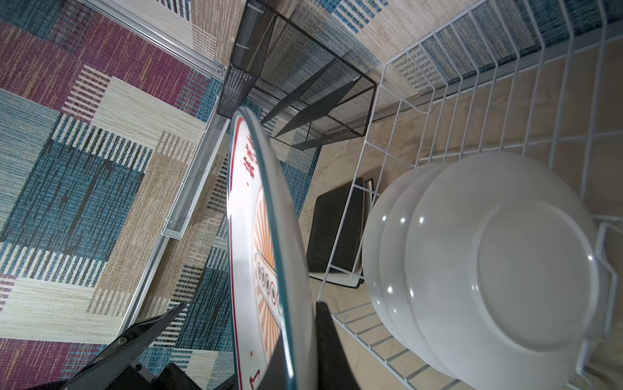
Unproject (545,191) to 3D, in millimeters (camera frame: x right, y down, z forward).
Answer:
(207, 0, 190)

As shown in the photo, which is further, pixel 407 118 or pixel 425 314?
pixel 407 118

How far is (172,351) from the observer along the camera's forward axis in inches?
27.76

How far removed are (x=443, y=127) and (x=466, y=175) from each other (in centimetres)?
26.9

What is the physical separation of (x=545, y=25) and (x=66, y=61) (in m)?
1.001

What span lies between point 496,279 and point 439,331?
59mm

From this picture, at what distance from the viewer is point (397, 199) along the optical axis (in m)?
0.222

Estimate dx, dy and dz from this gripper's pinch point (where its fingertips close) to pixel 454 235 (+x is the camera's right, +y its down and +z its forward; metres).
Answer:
(0.120, -0.018, 0.083)

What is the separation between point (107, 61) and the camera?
608 millimetres

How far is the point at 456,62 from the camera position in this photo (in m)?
0.400

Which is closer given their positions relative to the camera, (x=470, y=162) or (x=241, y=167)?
(x=241, y=167)

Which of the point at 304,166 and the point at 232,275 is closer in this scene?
the point at 232,275

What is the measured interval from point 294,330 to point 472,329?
0.184 metres

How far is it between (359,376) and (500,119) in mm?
458

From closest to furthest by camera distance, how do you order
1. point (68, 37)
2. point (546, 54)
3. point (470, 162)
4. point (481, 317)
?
point (481, 317), point (470, 162), point (546, 54), point (68, 37)

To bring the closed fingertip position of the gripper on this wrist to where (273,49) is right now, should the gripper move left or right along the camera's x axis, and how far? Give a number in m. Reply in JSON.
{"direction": "left", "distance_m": 0.086}

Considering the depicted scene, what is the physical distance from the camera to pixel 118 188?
629mm

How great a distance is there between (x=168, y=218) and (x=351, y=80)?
2.034 feet

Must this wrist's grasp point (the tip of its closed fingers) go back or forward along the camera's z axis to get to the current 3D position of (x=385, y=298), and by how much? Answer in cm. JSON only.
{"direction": "forward", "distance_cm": 11.6}

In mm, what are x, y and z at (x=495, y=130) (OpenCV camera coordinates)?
(285, -87, 332)

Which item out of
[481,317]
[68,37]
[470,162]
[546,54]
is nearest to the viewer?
[481,317]

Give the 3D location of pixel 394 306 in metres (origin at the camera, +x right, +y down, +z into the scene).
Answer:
(0.080, 0.100, 0.204)

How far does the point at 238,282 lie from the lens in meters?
0.213

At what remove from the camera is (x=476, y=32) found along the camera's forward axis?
34.3cm

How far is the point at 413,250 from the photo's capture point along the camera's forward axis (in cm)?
18.8

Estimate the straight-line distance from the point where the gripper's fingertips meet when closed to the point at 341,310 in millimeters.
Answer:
435

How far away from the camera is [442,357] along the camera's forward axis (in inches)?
7.10
